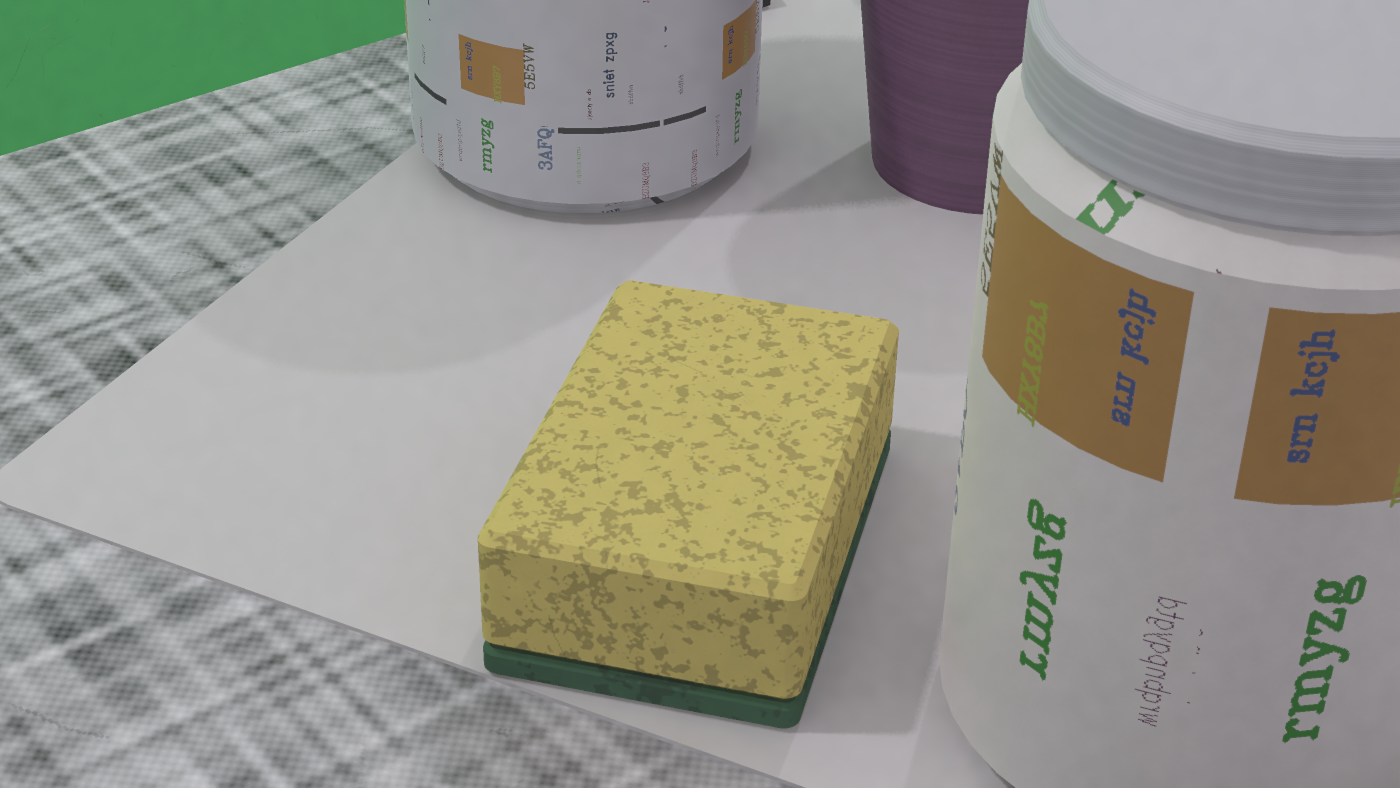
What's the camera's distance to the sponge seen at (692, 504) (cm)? 39.6 centimetres
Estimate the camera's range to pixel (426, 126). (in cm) 54.7 centimetres
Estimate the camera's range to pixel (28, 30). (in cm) 93.7 centimetres
